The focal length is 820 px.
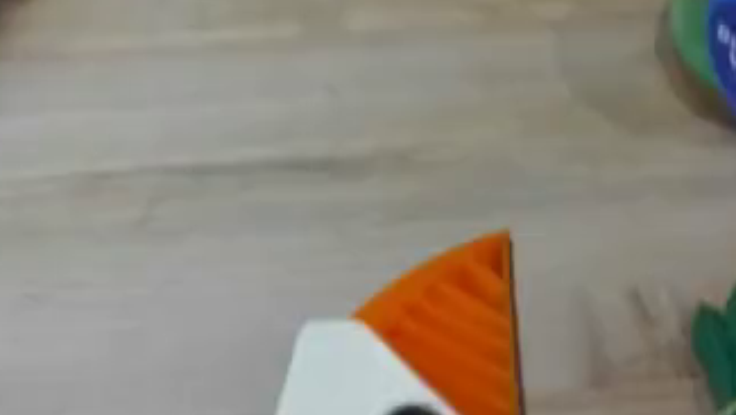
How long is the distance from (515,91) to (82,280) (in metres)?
0.172

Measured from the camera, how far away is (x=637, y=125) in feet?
1.003

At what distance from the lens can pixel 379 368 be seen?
12.5 cm

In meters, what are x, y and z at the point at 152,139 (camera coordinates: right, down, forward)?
(-0.081, -0.026, 0.335)

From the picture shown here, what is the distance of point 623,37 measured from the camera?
1.088 feet

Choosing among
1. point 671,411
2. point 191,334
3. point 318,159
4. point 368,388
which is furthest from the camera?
point 318,159

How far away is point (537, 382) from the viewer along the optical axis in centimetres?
26.4

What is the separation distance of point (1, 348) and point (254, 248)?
8.9cm

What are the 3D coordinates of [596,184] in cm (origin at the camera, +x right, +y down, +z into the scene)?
(8.4, -0.8, 29.4)

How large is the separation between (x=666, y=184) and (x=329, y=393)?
207 mm

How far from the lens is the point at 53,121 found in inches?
13.64

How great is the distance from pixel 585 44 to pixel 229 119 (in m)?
0.146

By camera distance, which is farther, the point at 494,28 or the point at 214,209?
the point at 494,28

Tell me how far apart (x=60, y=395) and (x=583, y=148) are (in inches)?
7.91

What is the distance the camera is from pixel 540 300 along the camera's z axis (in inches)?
10.83

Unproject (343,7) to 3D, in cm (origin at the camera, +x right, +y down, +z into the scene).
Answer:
(-1.0, -8.5, 36.1)

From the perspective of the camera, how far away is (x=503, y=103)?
0.321 meters

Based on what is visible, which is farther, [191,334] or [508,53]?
[508,53]

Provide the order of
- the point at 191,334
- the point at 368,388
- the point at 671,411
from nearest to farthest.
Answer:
the point at 368,388 < the point at 671,411 < the point at 191,334

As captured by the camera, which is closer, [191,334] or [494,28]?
[191,334]

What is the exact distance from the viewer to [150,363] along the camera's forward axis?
0.953 ft

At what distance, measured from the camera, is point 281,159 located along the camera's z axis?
0.321 metres

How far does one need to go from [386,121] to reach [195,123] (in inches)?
2.91
